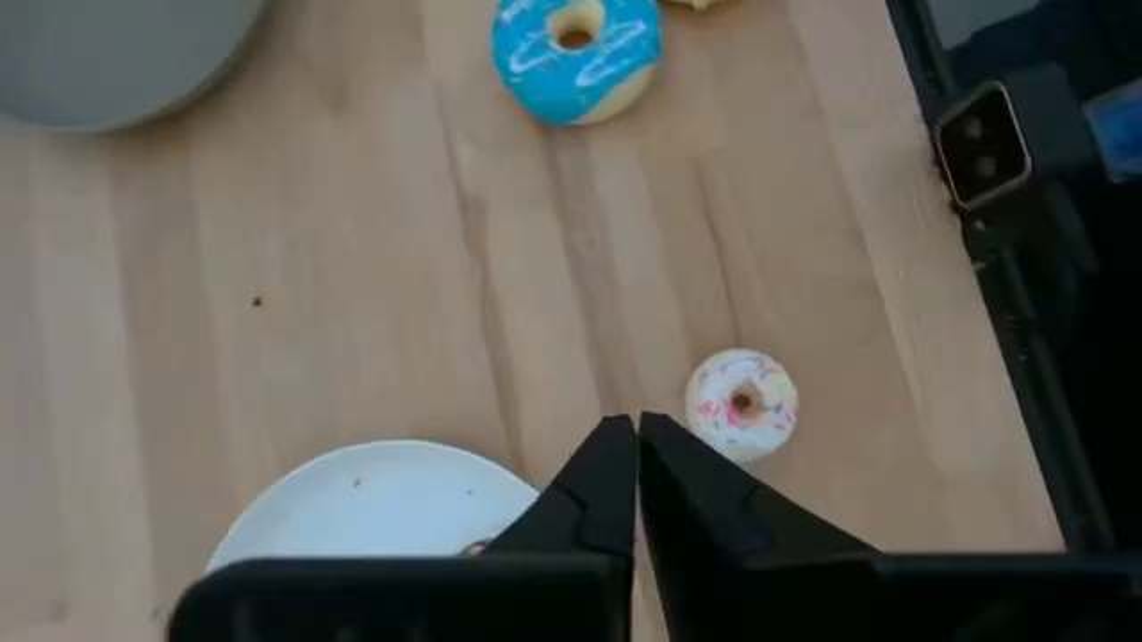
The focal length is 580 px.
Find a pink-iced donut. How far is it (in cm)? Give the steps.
Position in the image: (739, 389)
Edge pixels: (703, 363), (782, 443)
Span in the image = sqrt((782 - 703)^2 + (443 - 363)^2) = 112 px
Real span ≈ 4.7 cm
Distance from the camera = focal length * real span / span in the image = 580 * 4.7 / 112 = 24.3 cm
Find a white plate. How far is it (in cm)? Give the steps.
Position in the image: (389, 498)
Edge pixels: (246, 508), (533, 490)
Span in the image = sqrt((533 - 246)^2 + (508 - 490)^2) = 288 px
Real span ≈ 13.3 cm
Distance from the camera = focal length * real span / span in the image = 580 * 13.3 / 288 = 26.8 cm
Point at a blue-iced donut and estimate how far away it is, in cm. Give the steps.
Position in the image: (577, 86)
Edge pixels: (495, 62), (657, 62)
Span in the image = 657 - 495 = 162 px
Real span ≈ 7.7 cm
Distance from the camera = focal length * real span / span in the image = 580 * 7.7 / 162 = 27.6 cm
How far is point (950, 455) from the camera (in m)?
0.258
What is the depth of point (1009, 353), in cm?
26.2
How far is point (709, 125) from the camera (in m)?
0.289
